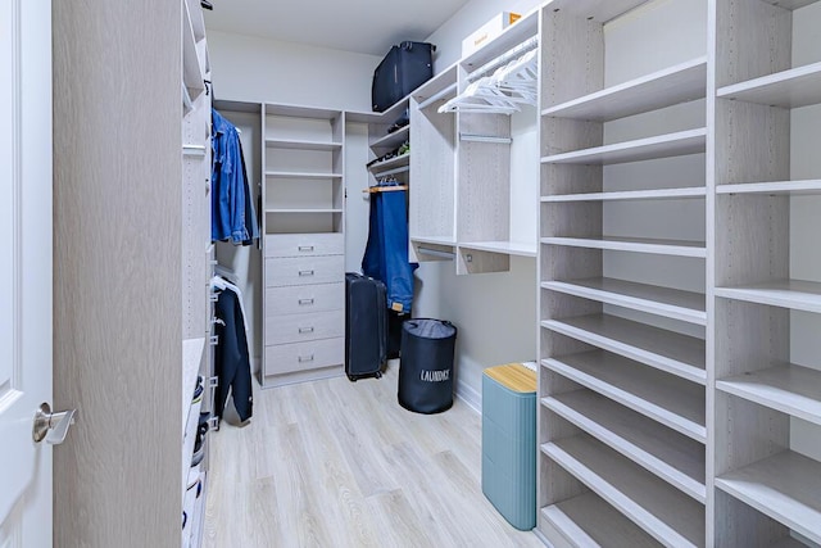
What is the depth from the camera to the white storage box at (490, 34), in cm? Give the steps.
Edge pixels: (461, 54), (519, 13)
Real size parallel to the image plane: about 33.5 cm
Size in pixels = sqrt((519 - 461)^2 + (54 - 13)^2) = 71 px
Focal length: about 440 px
Depth = focal length * real size / size in pixels = 440 * 33.5 / 71 = 207.6 cm
